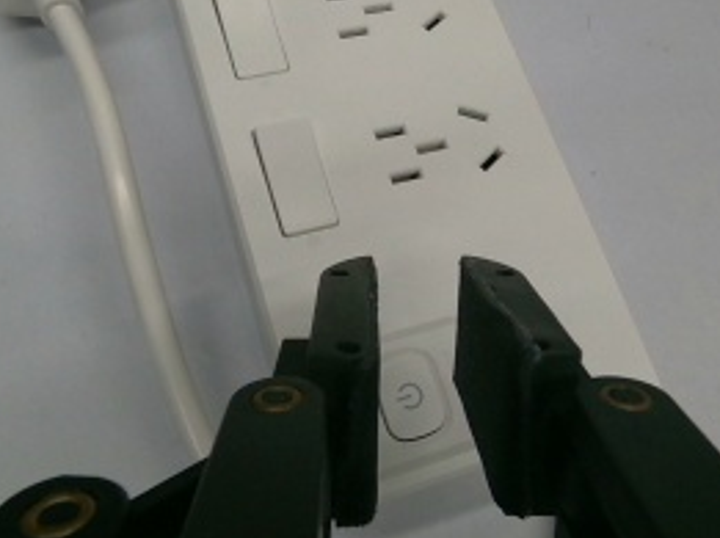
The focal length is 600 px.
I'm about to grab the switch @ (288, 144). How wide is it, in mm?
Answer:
The switch @ (288, 144): about 12 millimetres.
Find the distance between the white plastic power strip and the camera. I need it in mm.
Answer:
It's roughly 148 millimetres from the lens.
